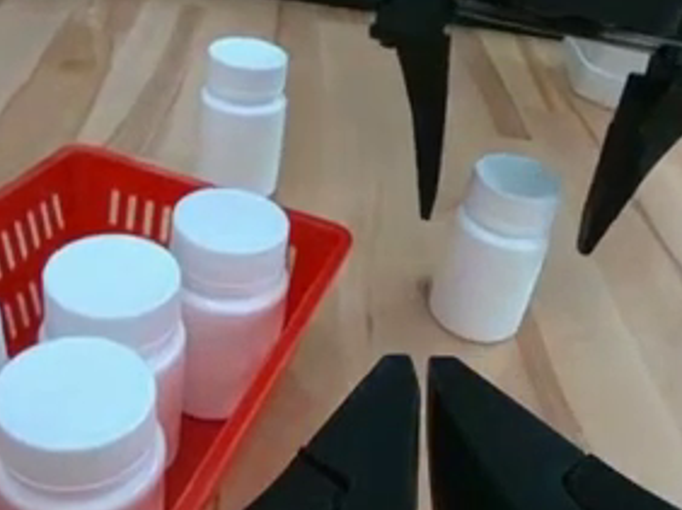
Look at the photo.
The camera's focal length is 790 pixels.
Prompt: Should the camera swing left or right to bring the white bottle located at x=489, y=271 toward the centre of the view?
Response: right

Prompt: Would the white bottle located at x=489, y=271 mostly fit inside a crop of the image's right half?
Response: yes

